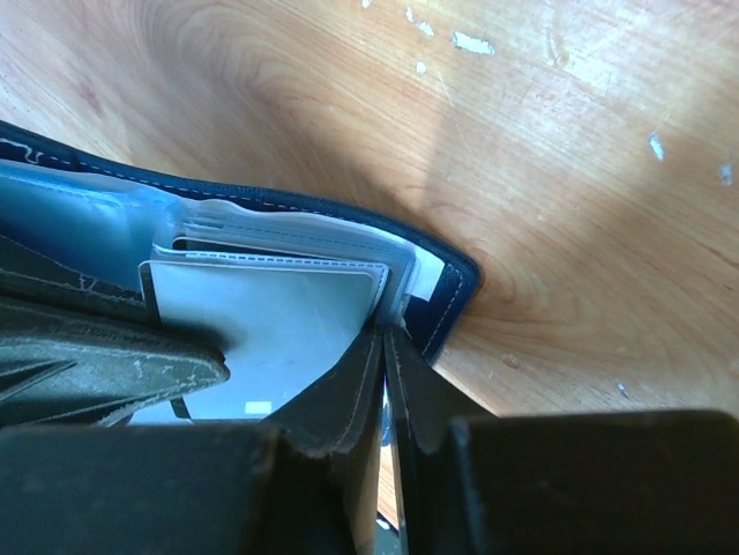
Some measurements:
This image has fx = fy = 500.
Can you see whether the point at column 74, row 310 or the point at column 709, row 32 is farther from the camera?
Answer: the point at column 74, row 310
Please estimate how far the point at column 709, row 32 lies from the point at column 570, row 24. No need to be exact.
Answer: about 0.02 m
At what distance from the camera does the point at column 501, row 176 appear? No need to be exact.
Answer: about 0.10 m
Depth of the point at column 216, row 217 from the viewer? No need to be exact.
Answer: about 0.12 m
